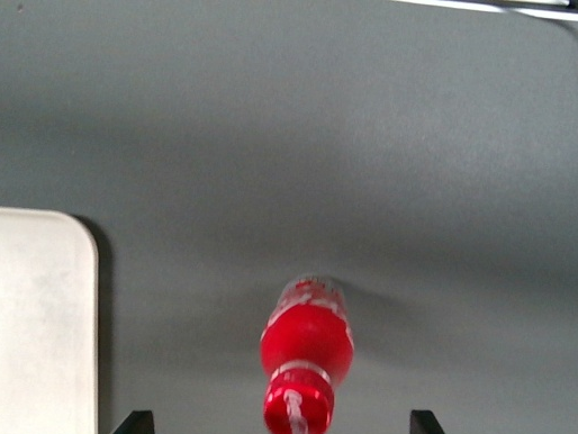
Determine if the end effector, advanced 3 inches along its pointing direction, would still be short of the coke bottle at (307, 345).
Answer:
no
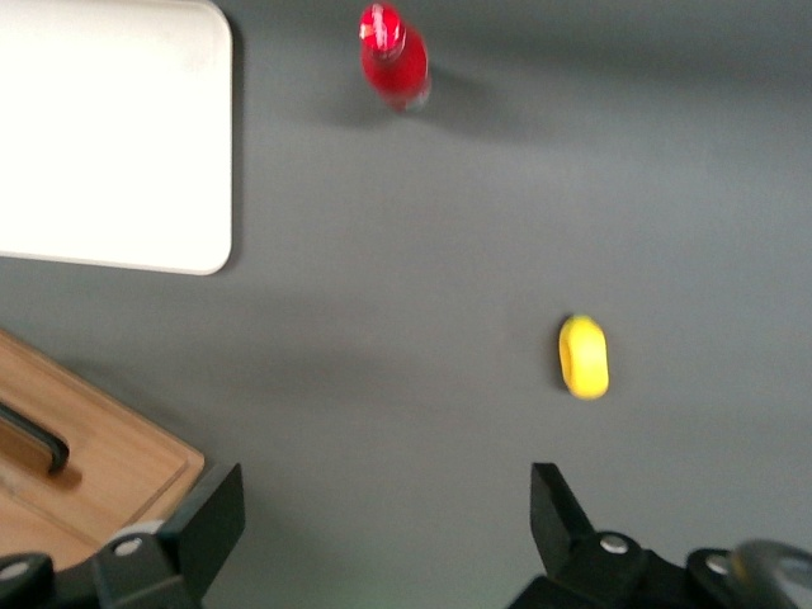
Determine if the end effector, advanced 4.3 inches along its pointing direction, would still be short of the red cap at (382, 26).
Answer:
yes
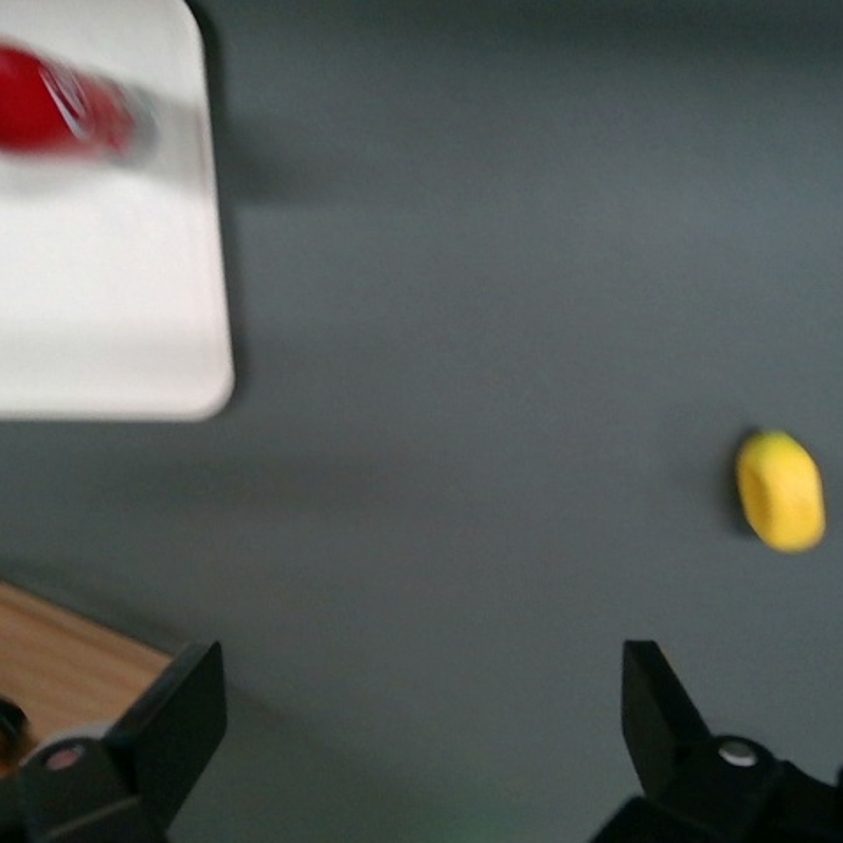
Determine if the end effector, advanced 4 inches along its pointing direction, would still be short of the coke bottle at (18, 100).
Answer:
yes
